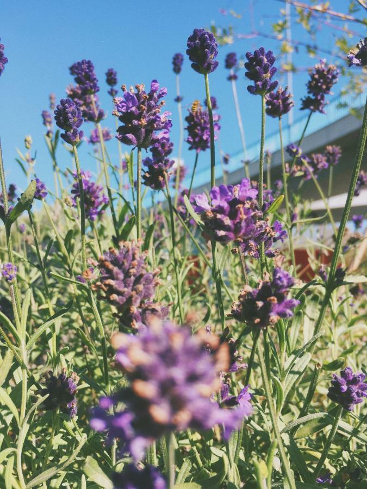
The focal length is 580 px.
From the viewpoint of this photo, the slender flower stalk at (286,199) is 468 mm away.
The camera sees the green stem at (261,175) at a depth of 338 mm.
The breadth of the green stem at (261,175) is about 2 mm.
Going straight from the green stem at (261,175) to the slender flower stalk at (286,199) covers 135 mm.
